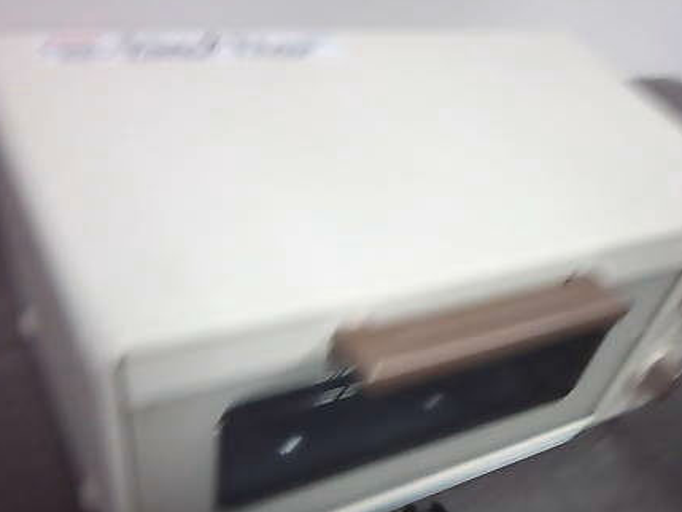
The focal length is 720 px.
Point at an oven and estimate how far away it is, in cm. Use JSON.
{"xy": [383, 239], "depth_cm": 28.5}
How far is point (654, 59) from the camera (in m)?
0.953
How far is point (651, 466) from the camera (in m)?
0.519
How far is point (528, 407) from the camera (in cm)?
42.7
